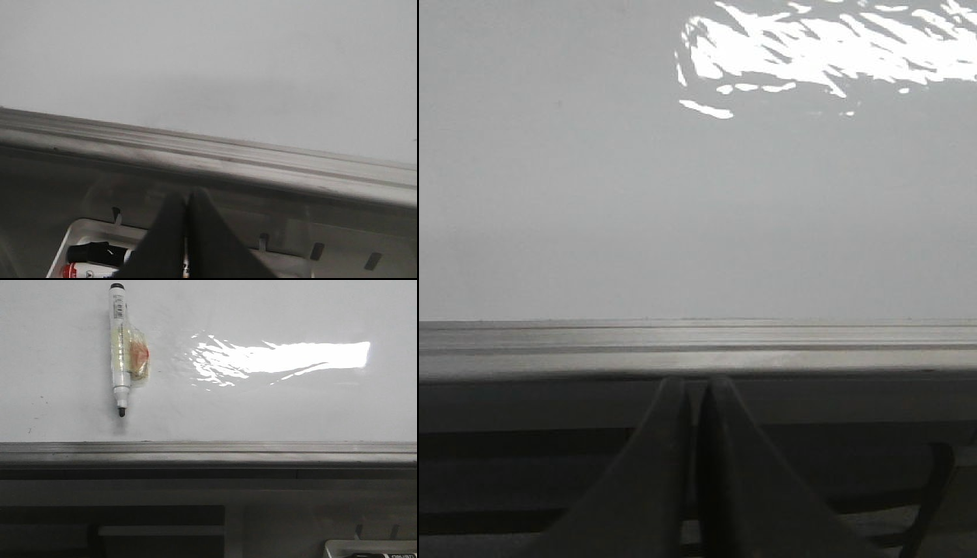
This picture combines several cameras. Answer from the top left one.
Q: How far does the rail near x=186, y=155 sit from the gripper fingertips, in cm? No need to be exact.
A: It measures 7 centimetres.
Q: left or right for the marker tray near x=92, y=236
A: Confirmed: left.
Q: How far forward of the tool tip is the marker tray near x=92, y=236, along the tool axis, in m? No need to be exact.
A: 0.17 metres forward.
